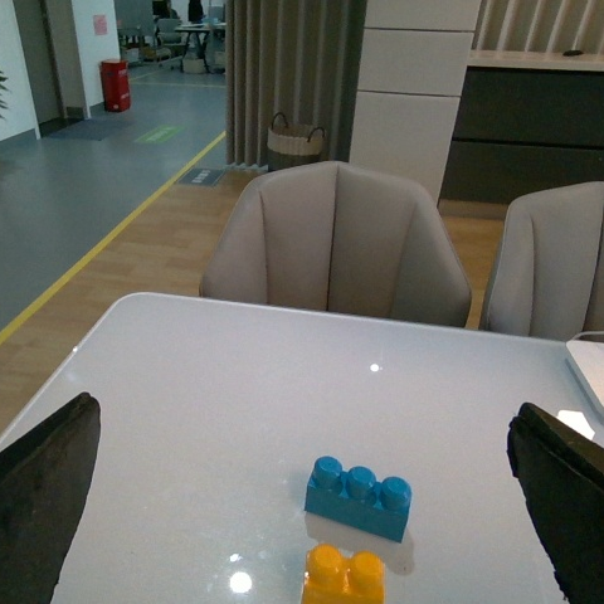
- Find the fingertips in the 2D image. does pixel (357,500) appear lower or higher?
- Lower.
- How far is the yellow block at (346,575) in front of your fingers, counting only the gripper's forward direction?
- Around 0.151 m.
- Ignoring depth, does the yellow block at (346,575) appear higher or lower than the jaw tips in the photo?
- Lower.
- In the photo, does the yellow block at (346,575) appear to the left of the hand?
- Nope.
